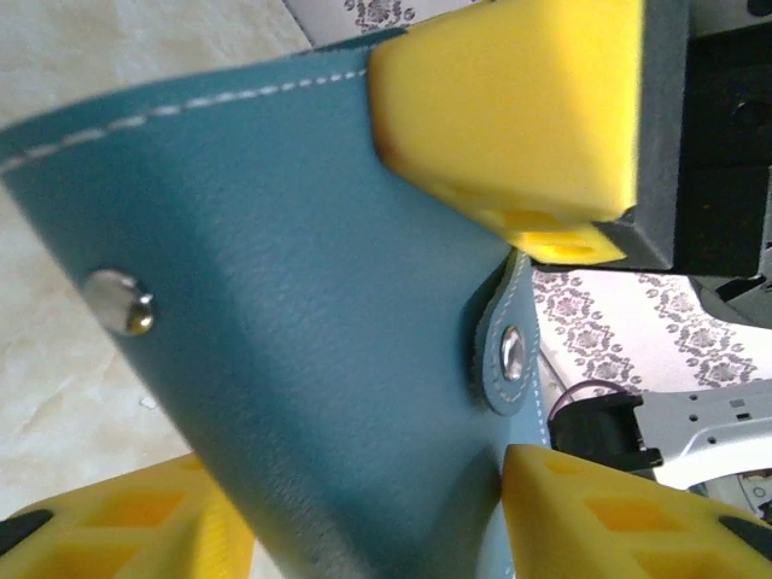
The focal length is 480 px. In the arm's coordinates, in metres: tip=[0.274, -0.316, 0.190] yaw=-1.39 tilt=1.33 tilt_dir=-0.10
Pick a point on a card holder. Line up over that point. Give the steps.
Card holder: pixel (326, 302)
Spot straight below the gripper: (382, 466)
Gap right in the picture ≈ -0.043 m
Gap up in the picture ≈ -0.002 m
Picture right, in the arm's axes = (cos(yaw), sin(yaw)) = (cos(-1.39), sin(-1.39)) = (0.180, -0.984)
Picture up, in the arm's axes = (-sin(yaw), cos(yaw)) = (0.984, 0.180)
Move = gap right × picture right + gap up × picture up = -0.043 × (0.180, -0.984) + (-0.002) × (0.984, 0.180) = (-0.010, 0.042) m
Goal = tip + move = (0.274, -0.316) + (-0.010, 0.042) = (0.264, -0.274) m
Length of the move = √((-0.010)² + 0.042²) = 0.043 m
Lined up before the move (within 0.02 m)? 0.043 ≥ 0.02, so no
